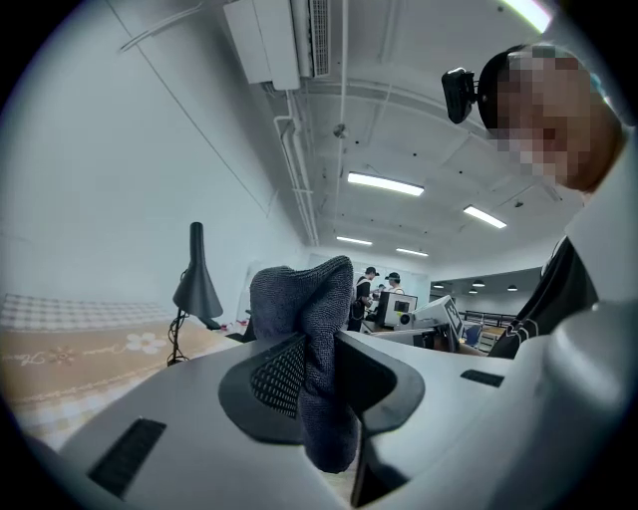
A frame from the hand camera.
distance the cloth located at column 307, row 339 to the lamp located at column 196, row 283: 0.41 m
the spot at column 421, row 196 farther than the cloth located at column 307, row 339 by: 3.11 m
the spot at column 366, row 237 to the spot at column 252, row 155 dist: 4.78 m
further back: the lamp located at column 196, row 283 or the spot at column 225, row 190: The spot at column 225, row 190
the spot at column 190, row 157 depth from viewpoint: 0.89 m
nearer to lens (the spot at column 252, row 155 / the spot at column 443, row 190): The spot at column 252, row 155
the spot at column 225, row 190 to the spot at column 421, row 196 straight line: 4.09 m
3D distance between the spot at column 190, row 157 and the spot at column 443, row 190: 4.40 m
